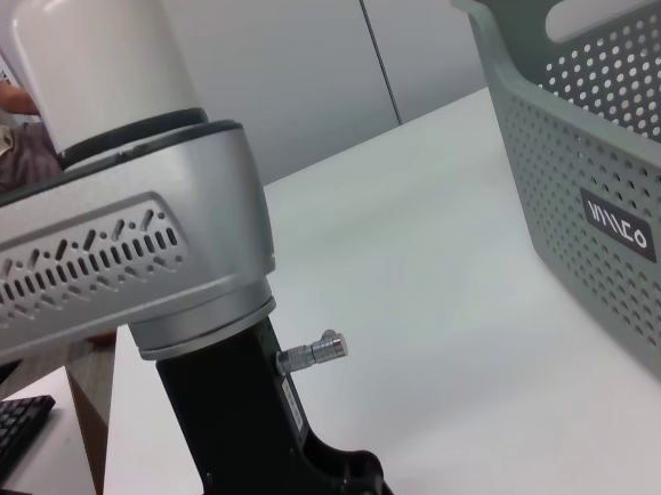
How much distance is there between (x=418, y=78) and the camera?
0.811 m

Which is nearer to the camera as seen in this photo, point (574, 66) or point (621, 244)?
point (621, 244)

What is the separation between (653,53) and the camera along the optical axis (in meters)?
0.481

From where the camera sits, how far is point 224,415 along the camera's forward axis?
0.251 metres

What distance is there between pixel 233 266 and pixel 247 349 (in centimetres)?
3.4

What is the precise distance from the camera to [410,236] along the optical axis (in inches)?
22.72

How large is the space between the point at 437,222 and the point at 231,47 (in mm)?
342

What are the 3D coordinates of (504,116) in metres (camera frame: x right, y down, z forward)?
(0.105, -0.079, 0.417)

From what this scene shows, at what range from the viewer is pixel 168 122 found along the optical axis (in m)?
0.236

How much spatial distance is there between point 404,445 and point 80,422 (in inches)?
24.42

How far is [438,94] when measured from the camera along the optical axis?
82.3 centimetres

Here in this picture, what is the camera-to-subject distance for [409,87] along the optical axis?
32.09 inches

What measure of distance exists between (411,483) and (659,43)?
341 mm

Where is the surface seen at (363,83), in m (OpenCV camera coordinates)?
(0.039, -0.191, 0.806)

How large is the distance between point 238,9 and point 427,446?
1.761 feet

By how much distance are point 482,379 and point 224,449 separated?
0.208 metres

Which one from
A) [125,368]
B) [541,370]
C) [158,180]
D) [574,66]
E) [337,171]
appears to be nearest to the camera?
[158,180]

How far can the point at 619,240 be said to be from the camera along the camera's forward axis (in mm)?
331

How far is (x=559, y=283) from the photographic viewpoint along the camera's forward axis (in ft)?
1.504

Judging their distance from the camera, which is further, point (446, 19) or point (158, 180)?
point (446, 19)

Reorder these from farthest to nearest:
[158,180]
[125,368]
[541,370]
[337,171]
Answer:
1. [337,171]
2. [125,368]
3. [541,370]
4. [158,180]

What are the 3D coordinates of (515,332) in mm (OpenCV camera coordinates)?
(117, 54, 438)

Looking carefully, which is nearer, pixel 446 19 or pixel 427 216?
pixel 427 216
